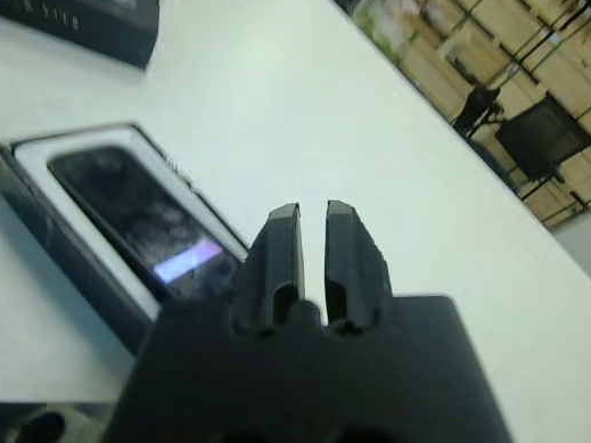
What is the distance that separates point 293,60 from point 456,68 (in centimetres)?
279.8

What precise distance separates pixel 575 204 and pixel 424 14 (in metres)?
2.033

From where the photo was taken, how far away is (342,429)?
43 mm

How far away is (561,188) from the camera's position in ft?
7.943

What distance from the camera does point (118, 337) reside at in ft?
0.363

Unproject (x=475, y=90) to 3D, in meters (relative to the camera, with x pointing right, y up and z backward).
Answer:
(1.171, 0.853, -2.147)

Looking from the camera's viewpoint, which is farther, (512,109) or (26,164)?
(512,109)

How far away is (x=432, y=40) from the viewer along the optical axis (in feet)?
8.820

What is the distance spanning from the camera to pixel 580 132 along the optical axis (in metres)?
2.062

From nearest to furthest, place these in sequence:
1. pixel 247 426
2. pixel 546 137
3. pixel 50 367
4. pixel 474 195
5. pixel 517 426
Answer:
pixel 247 426 < pixel 50 367 < pixel 517 426 < pixel 474 195 < pixel 546 137

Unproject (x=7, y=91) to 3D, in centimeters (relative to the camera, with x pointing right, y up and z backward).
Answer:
(-11.8, 5.3, -14.3)

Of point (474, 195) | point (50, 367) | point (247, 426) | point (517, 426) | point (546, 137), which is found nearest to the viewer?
point (247, 426)

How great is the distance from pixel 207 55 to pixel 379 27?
268.5 cm

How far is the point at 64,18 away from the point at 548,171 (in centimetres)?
265.2

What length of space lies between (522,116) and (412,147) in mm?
2416

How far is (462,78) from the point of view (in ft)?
8.317

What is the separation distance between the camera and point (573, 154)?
207.1cm

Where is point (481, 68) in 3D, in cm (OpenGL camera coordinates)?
(154.1, 126.9, -273.6)

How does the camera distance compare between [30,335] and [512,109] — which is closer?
[30,335]

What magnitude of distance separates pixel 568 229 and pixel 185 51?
2965 millimetres

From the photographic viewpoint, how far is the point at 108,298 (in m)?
0.105

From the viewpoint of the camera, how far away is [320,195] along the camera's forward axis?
227 mm

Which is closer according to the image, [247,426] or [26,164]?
[247,426]
